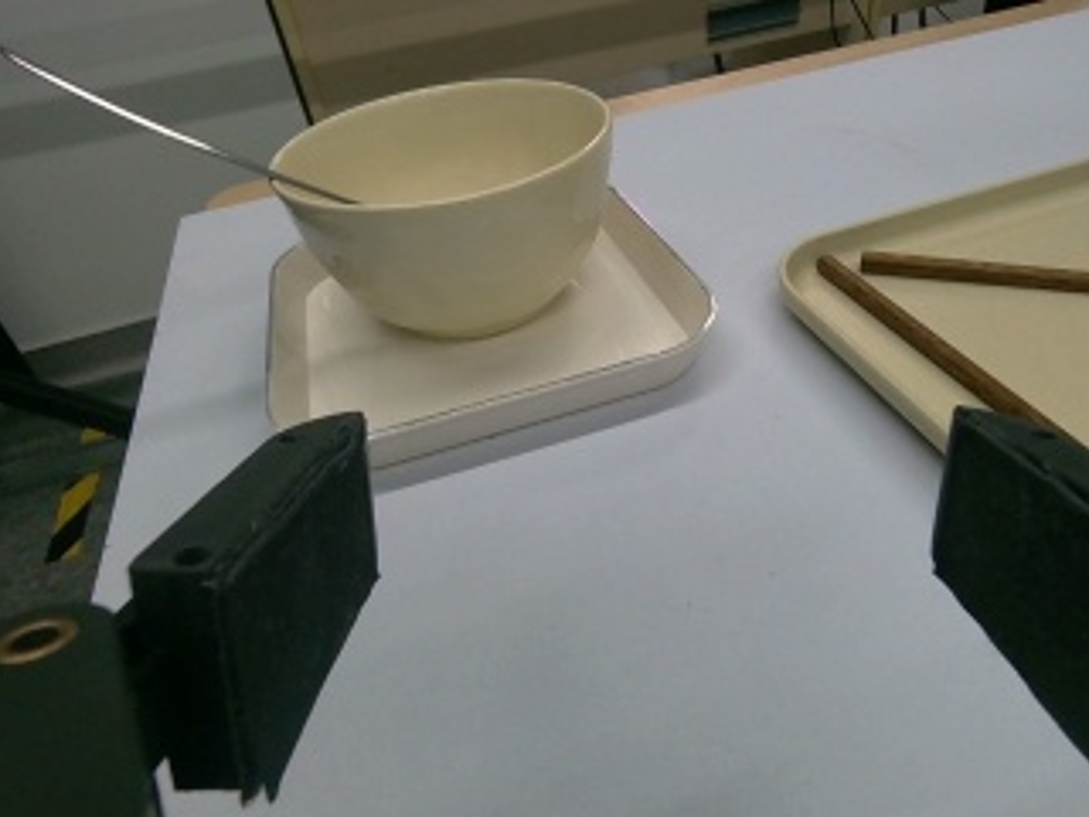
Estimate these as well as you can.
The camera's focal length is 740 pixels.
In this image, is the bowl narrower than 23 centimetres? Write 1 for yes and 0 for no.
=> 1
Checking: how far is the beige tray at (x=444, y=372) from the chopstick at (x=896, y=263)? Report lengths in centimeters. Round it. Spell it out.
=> seventeen centimetres
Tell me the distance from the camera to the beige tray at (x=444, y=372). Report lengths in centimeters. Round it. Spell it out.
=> twenty-six centimetres
